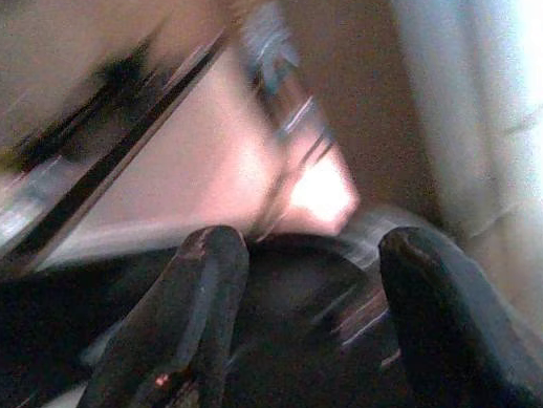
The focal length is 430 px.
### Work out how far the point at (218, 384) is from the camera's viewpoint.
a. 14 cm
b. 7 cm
b

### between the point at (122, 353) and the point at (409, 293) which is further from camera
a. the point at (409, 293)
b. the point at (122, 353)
a

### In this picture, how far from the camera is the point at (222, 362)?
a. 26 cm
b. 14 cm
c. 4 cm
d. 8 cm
d

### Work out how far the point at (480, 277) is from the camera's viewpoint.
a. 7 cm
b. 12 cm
a

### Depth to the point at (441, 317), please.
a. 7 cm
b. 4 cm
a

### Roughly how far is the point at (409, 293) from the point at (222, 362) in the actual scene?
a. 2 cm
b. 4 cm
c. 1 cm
b

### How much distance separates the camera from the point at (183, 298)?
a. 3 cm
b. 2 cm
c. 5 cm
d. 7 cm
d

